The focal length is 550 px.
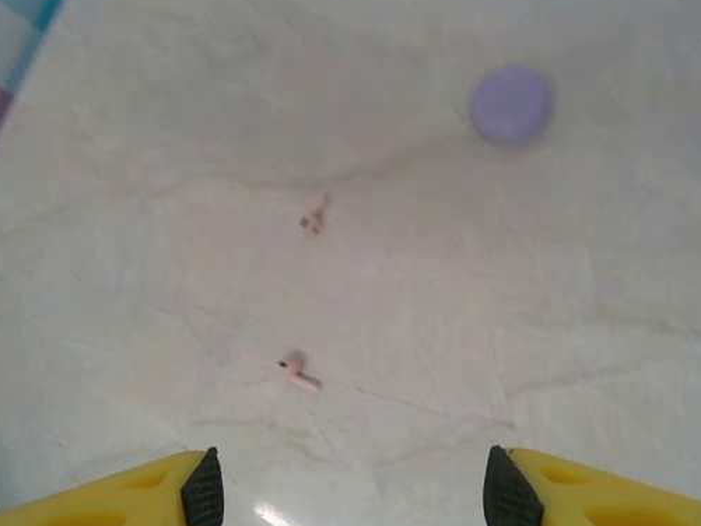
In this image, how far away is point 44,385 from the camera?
48.3 centimetres

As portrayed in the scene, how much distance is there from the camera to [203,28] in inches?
19.94

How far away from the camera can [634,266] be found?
1.002ft

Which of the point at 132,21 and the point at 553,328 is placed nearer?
the point at 553,328

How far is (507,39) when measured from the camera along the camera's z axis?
37.3cm

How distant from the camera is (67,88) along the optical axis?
22.66 inches

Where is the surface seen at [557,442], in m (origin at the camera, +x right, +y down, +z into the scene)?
(0.113, 0.099, 0.300)

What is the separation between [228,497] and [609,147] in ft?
1.101

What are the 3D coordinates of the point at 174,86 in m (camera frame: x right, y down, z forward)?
(-0.162, -0.163, 0.505)

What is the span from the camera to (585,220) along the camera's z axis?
0.323 meters

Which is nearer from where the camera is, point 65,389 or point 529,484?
point 529,484

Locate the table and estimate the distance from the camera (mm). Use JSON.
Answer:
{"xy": [630, 356], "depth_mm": 296}

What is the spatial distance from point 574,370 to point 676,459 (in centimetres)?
6.4

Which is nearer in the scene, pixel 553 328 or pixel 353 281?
pixel 553 328

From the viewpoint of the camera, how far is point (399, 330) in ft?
1.163

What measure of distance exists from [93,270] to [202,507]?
0.461 m

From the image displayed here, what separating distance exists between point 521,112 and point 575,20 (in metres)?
0.079

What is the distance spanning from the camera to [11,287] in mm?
536
